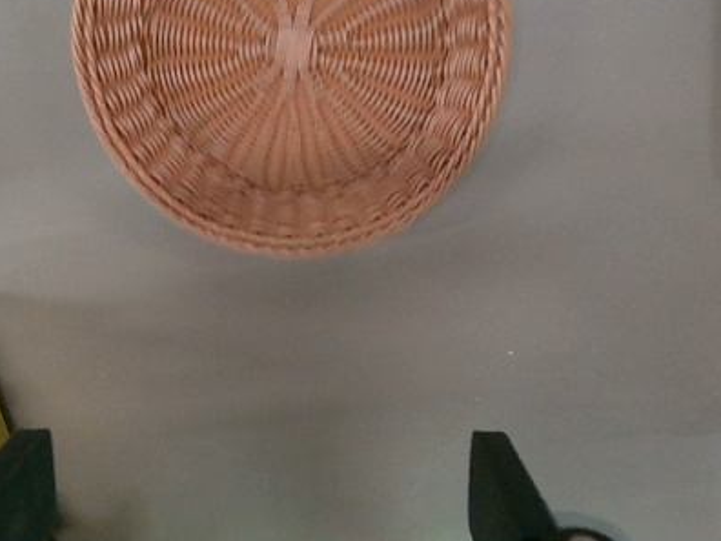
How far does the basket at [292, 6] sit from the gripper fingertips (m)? roughly 0.393m
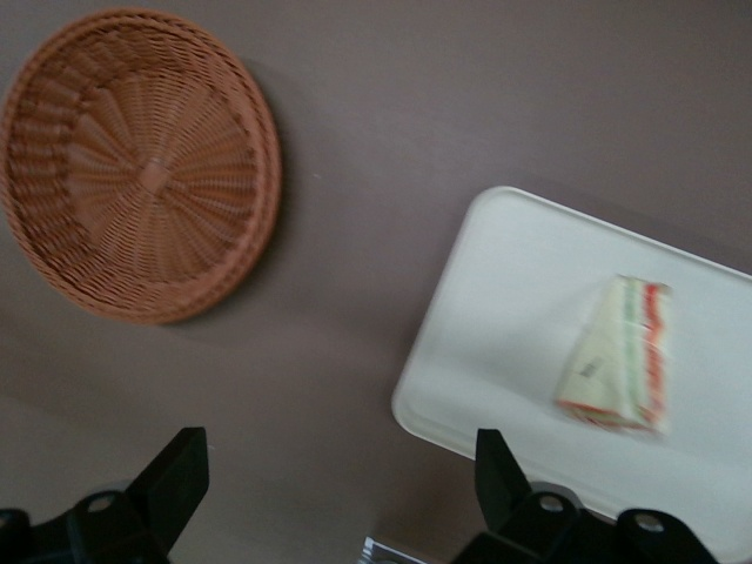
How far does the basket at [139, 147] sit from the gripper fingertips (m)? roughly 0.437m
